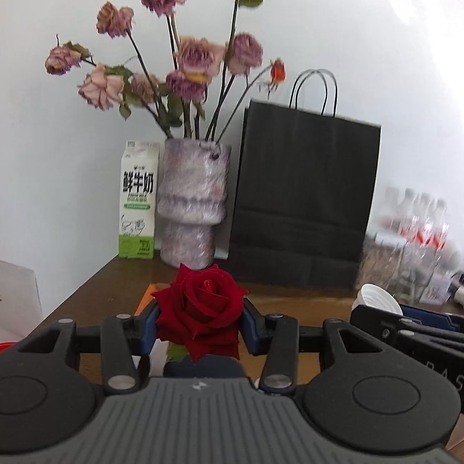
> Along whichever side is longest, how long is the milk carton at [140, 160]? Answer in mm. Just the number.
234
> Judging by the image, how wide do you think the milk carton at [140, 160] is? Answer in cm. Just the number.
7.0
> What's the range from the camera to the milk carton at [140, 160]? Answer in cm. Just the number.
48.4
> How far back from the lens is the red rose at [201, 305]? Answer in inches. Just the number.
4.9
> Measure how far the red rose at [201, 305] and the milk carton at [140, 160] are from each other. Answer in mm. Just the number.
417
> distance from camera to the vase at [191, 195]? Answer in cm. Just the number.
45.6
